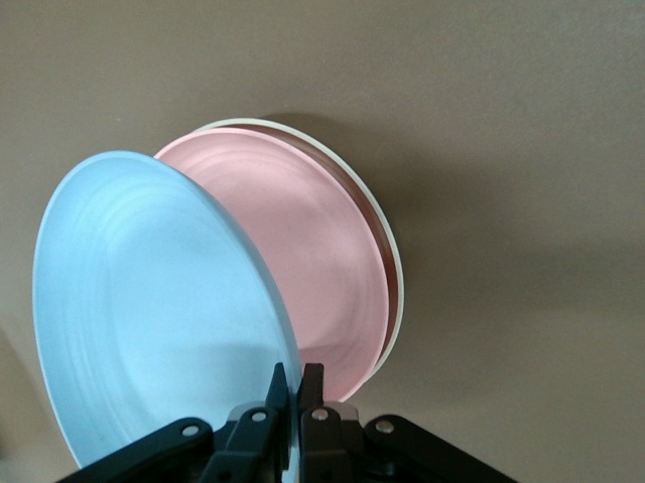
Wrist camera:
Work out how far the blue plate at <152, 313> is from the camera's viewpoint. -> 0.206 m
From this vantage point, how far off is the pink plate at <302, 273>? -> 0.252 m
How much distance lies between the pink plate at <302, 273> and the surface at <238, 394>, point to point? -> 0.089 m
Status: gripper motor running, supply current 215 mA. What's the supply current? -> 215 mA
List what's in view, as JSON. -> ["blue plate", "pink plate", "white plate", "black gripper"]
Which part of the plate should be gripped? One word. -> Rim
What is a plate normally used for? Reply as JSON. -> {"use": "serving food"}
Calculate the distance from the surface at <109, 314> to the blue plate at <152, 313>. -> 0.032 m
